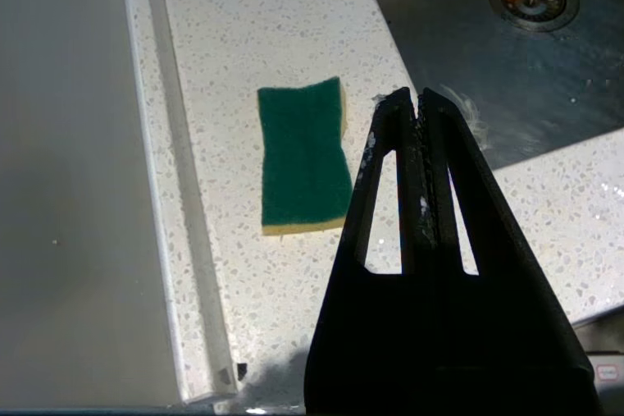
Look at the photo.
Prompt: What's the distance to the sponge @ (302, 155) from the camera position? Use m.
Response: Roughly 0.339 m.

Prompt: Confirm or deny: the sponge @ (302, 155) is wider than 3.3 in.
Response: no

